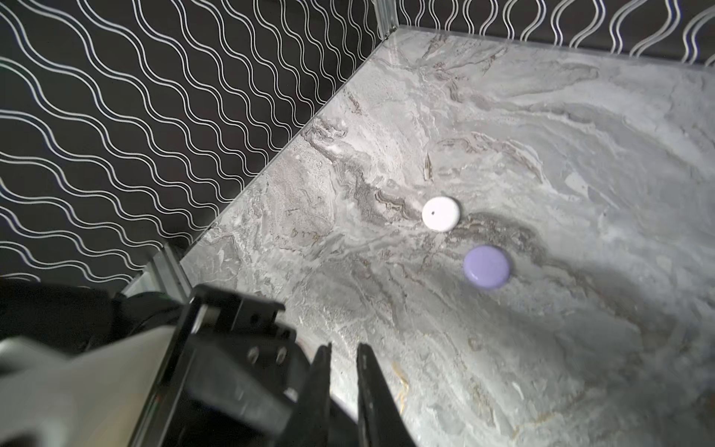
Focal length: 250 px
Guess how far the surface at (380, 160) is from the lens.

0.446 m.

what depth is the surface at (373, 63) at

0.581 m.

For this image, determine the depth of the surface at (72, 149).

0.369 m.

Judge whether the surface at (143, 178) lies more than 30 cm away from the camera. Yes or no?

Yes.

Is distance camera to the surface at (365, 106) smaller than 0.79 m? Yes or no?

Yes.

